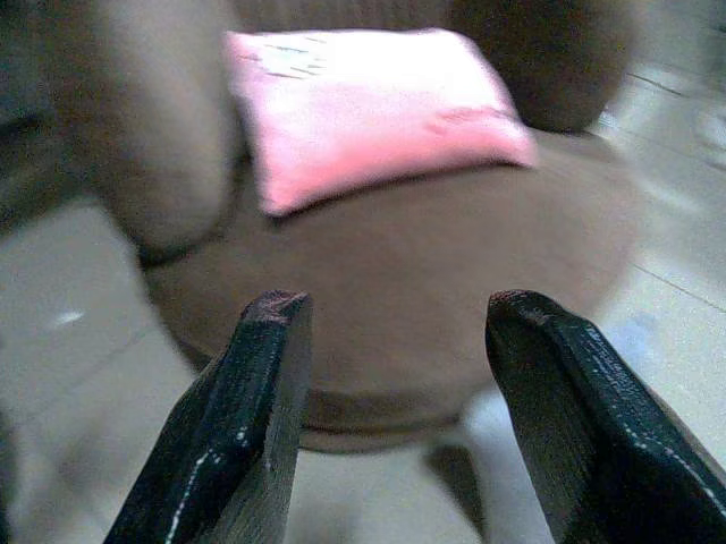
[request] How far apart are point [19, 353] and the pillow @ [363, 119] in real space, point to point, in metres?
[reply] 0.828 m
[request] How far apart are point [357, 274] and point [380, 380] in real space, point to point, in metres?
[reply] 0.130 m
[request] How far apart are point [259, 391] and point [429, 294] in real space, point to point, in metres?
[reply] 0.504 m
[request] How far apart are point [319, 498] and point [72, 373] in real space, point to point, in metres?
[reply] 0.536 m
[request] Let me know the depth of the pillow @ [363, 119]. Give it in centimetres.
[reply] 61.1 cm
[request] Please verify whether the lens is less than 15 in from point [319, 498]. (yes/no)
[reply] no
